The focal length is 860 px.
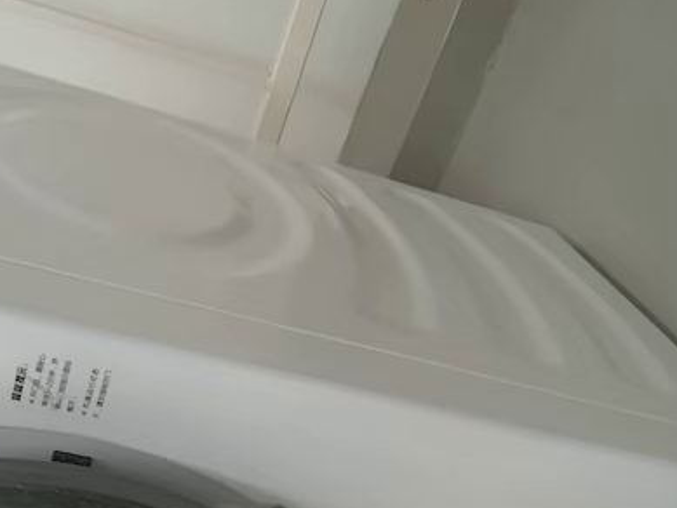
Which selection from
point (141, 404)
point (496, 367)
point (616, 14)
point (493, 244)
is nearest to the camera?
point (141, 404)

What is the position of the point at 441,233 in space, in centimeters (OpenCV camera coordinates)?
(8.7, -1.4, 79.4)

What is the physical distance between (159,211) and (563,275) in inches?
15.15

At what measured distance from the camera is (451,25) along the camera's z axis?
1260mm

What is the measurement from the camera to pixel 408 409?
18.32 inches

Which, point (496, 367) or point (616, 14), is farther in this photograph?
point (616, 14)

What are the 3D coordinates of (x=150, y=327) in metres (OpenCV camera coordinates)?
(-0.096, 0.036, 0.435)

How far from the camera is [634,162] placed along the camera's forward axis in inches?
35.42

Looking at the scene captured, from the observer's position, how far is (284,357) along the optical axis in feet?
1.499

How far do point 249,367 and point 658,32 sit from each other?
0.656 meters

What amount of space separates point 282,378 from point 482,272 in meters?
0.317

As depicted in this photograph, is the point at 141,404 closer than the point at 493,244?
Yes

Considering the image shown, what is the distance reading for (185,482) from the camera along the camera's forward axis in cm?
44.4

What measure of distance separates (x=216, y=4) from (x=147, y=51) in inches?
4.96

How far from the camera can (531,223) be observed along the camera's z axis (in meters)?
0.948

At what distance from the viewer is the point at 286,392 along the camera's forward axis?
1.466ft

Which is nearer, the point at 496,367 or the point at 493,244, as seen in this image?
the point at 496,367

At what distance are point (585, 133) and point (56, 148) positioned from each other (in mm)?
583

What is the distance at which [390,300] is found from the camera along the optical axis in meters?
0.589

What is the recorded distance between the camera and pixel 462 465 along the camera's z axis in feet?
1.597

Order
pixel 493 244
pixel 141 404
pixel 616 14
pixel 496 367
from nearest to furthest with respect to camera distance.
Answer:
pixel 141 404 → pixel 496 367 → pixel 493 244 → pixel 616 14

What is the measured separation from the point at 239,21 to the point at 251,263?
2.982 feet

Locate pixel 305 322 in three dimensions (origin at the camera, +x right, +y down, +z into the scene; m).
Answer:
(-0.020, 0.039, 0.502)
